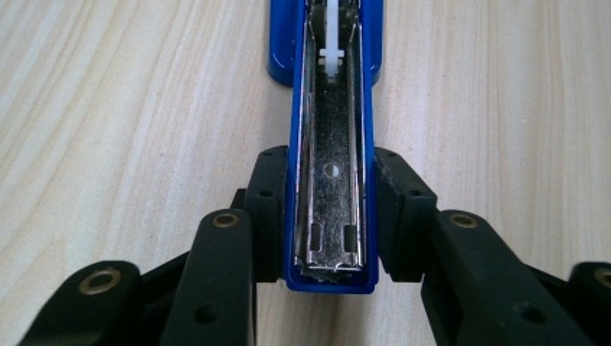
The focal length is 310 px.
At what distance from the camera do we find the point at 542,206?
0.13 meters

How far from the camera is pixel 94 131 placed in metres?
0.13

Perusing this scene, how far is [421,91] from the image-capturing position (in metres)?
0.14

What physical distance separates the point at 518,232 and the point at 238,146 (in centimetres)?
11.8

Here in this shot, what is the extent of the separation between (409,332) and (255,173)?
0.265 ft

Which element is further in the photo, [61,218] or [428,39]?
[428,39]

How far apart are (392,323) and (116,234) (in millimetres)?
108

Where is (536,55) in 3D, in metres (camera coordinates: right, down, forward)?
(0.112, -0.057, 0.150)

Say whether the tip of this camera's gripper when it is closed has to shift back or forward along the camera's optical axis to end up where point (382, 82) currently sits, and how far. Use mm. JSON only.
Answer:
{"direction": "forward", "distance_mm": 30}

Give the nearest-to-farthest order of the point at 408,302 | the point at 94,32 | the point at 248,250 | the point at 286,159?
the point at 248,250
the point at 286,159
the point at 408,302
the point at 94,32

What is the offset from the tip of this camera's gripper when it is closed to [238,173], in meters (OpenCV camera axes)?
(-0.037, -0.002, 0.015)

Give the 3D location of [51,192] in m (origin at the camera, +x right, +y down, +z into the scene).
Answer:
(-0.099, 0.007, 0.121)

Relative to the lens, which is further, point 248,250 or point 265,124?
point 265,124

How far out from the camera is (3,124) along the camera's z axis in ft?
0.42

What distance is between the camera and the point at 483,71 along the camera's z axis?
146 millimetres

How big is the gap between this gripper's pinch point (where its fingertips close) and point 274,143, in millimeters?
33

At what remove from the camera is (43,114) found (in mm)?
130

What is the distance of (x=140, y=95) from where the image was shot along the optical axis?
135 millimetres

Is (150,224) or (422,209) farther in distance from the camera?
(150,224)

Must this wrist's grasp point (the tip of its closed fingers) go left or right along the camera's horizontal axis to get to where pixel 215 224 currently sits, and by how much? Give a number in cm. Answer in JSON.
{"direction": "left", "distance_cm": 3.0}

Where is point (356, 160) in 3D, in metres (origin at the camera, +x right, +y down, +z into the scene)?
(0.015, -0.004, 0.095)

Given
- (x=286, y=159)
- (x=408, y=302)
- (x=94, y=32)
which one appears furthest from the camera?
(x=94, y=32)

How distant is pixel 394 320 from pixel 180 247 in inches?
3.26

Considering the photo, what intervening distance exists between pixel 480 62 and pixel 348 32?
0.08m

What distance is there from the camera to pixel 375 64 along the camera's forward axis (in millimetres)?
137

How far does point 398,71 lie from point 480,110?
0.04 m

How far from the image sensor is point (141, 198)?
122 millimetres
